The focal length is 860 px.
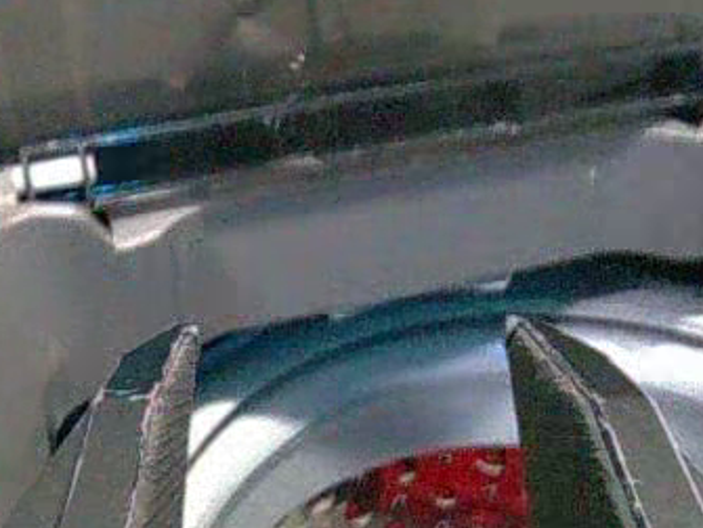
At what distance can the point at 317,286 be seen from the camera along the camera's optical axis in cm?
40.1

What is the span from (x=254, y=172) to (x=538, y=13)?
157mm

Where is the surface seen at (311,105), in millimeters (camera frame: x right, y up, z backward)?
(-18, 70, -373)

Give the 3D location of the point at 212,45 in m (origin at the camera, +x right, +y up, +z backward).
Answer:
(-0.060, 0.095, -0.359)

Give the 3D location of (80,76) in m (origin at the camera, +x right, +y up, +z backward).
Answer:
(-0.112, 0.078, -0.340)

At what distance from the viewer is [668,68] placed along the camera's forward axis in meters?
0.428

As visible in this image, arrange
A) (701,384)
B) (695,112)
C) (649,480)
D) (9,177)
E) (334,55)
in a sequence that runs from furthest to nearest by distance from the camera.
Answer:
(701,384), (695,112), (334,55), (9,177), (649,480)

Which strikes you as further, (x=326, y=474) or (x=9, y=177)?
(x=326, y=474)

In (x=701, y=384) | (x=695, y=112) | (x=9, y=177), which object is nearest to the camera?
(x=9, y=177)

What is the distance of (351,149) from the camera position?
388 mm

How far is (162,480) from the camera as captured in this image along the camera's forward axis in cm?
8.4

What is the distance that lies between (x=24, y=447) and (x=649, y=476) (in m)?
0.246

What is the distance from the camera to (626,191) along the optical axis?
443mm

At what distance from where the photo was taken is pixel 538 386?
100 mm

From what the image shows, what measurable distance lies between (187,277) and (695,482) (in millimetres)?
303

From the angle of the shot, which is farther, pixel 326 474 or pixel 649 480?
pixel 326 474

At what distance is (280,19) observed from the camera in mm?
366

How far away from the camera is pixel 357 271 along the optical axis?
0.405 meters

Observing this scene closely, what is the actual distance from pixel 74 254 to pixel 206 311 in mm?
75

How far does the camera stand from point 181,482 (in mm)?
95

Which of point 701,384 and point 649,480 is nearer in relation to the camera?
point 649,480

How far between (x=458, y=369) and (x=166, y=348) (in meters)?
0.433

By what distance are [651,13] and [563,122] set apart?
0.073 m
